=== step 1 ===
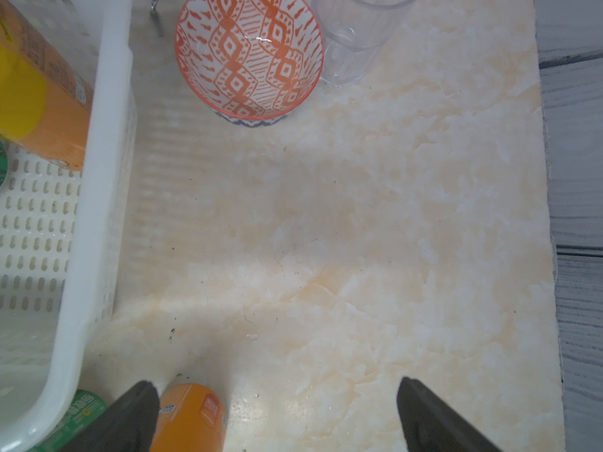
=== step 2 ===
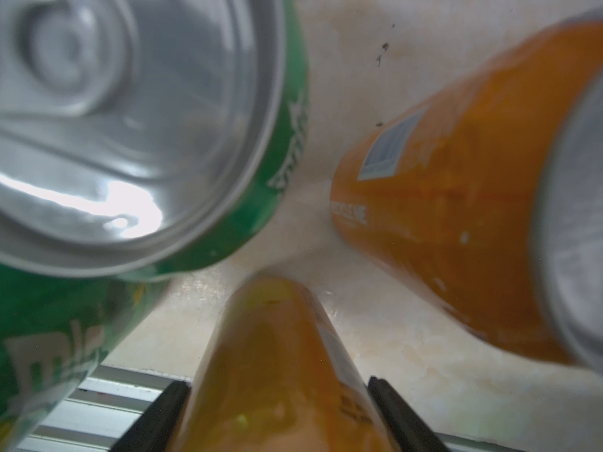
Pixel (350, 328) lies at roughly 6.3 inches from the camera.
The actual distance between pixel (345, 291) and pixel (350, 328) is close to 0.9 inches.
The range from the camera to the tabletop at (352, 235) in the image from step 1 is 9.9 inches.
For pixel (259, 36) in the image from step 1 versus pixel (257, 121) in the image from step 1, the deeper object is pixel (259, 36) in the image from step 1.
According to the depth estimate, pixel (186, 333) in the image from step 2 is 5.9 inches from the camera.
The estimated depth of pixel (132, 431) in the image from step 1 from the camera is 2.7 inches.
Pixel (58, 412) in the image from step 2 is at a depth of 5.8 inches.
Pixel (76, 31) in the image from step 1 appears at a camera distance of 6.8 inches.
